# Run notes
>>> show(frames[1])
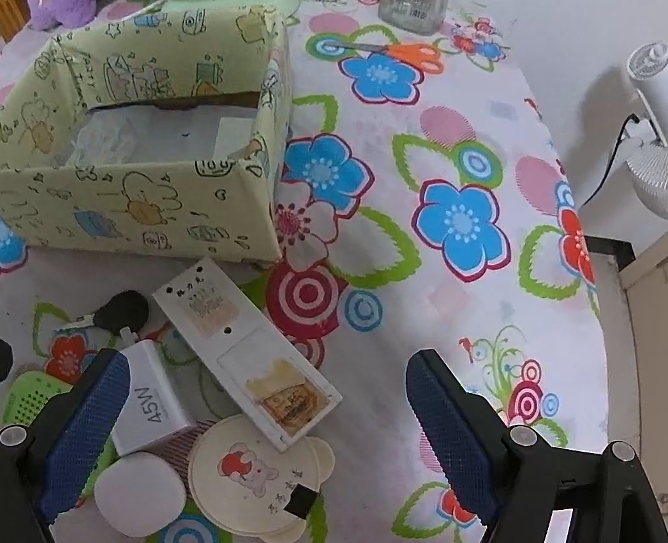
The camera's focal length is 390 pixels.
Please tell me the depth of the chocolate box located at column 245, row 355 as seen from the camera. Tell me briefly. Roughly 203 mm.
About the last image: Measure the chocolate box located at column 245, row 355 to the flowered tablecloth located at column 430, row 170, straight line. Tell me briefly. Looks like 201 mm.
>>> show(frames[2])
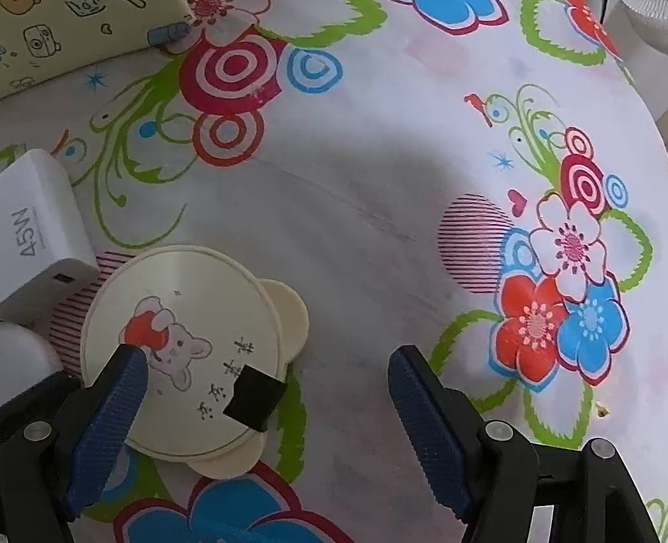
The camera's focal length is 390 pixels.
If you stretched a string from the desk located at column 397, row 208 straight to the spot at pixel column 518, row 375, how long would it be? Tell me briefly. About 75 mm, straight-line.
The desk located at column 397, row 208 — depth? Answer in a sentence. I'd estimate 140 mm.
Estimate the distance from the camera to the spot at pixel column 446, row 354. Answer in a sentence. That's 129 mm.
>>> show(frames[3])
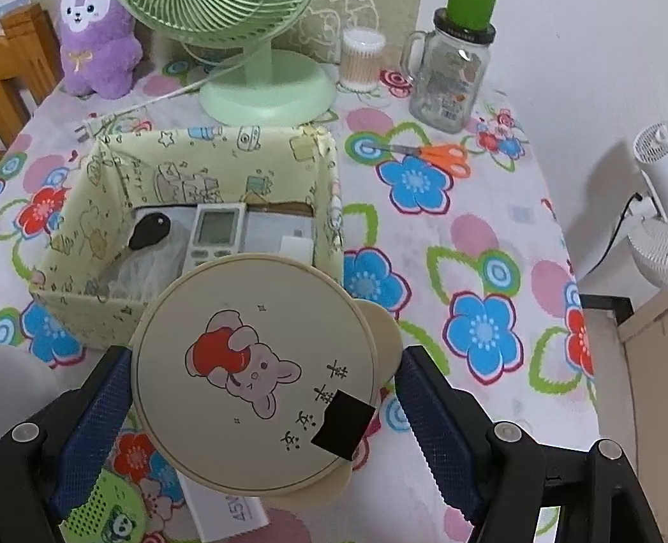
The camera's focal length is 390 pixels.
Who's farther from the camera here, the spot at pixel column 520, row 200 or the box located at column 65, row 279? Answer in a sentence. The more distant is the spot at pixel column 520, row 200.
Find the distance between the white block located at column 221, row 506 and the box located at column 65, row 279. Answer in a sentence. They're about 186 mm apart.
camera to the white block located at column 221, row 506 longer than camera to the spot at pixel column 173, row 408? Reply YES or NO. YES
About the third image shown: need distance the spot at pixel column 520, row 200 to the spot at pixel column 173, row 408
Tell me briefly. About 418 mm, straight-line.
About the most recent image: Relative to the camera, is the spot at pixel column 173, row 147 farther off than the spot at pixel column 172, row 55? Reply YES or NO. NO
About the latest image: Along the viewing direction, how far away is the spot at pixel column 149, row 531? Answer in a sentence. The camera is 211 mm from the spot at pixel column 149, row 531.
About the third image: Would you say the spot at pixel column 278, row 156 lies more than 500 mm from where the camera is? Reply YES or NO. NO
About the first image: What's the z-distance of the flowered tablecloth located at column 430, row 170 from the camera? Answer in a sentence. The camera is 301 mm from the flowered tablecloth located at column 430, row 170.
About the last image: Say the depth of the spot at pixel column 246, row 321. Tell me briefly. Around 111 mm.
